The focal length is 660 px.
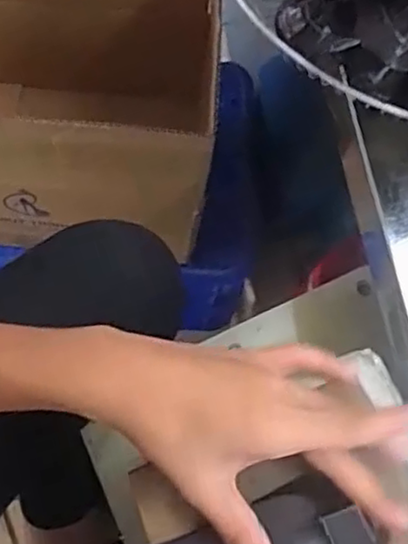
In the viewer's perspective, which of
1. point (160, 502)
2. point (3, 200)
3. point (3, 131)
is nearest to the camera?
point (160, 502)

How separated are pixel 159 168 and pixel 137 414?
0.400 meters

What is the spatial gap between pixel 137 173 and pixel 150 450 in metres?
0.423

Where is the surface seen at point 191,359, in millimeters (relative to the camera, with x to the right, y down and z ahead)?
(-8, 47, 379)

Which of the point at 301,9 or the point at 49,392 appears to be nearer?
the point at 49,392

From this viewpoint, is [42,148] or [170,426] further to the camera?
[42,148]

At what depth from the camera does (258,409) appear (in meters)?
0.365

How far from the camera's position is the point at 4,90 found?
1074 mm

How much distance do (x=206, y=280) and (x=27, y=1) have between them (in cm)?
49.0

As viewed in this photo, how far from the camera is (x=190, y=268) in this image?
101.9cm

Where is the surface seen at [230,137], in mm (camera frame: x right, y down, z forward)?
(45, -231, 1110)

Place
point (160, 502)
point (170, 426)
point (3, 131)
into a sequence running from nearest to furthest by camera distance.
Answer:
1. point (170, 426)
2. point (160, 502)
3. point (3, 131)

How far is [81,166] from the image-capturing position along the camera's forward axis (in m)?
0.728

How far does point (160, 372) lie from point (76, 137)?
381 millimetres

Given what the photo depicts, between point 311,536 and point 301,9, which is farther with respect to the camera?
point 301,9

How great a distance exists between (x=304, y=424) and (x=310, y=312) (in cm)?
23.8

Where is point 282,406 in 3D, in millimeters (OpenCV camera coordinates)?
(40, 69, 367)

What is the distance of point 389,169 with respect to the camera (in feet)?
1.784

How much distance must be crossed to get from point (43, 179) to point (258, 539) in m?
0.515

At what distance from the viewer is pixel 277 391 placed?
1.220 feet

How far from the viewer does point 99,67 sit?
40.41 inches

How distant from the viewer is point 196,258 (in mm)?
1012

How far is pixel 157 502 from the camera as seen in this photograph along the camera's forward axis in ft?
1.325
